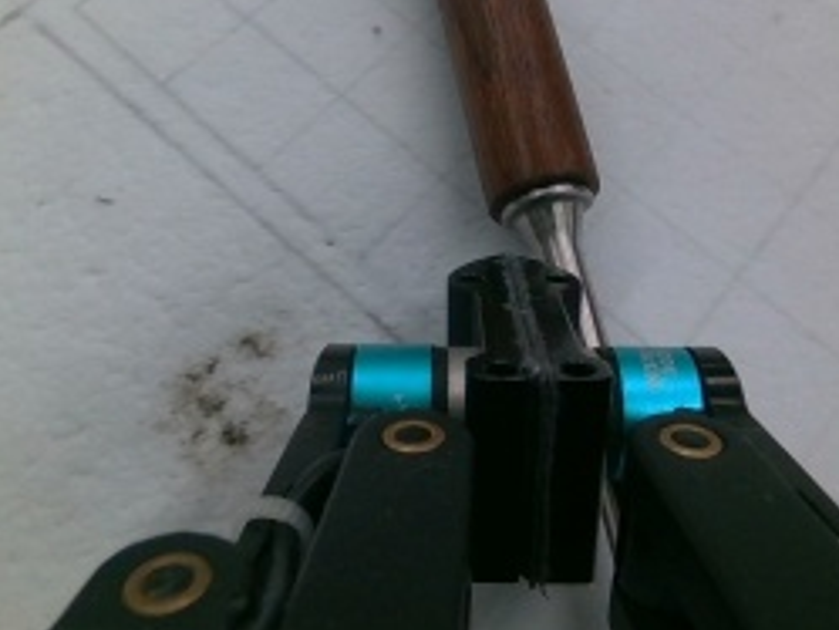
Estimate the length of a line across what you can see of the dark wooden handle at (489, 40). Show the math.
Physical span ≈ 1.7 cm
Opposite edges: (452, 51), (550, 24)
Apparent span = √((550 − 452)² + (51 − 24)²) = 102 px
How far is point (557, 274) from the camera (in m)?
0.092
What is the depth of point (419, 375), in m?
0.080
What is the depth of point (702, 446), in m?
0.070
